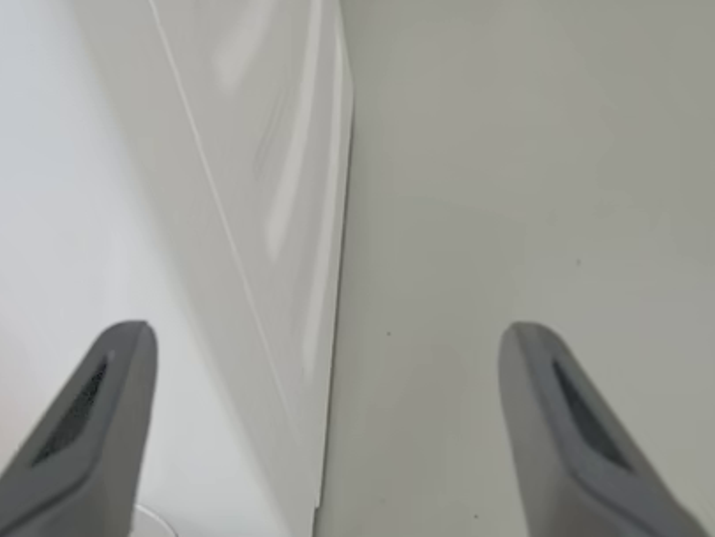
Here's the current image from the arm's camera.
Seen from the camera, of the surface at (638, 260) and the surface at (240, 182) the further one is the surface at (638, 260).
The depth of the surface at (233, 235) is 0.348 meters.
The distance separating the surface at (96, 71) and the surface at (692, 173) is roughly 0.549 meters.
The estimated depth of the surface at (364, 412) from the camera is 0.560 meters.
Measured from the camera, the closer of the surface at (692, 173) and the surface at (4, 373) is the surface at (4, 373).
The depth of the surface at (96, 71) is 0.228 meters.
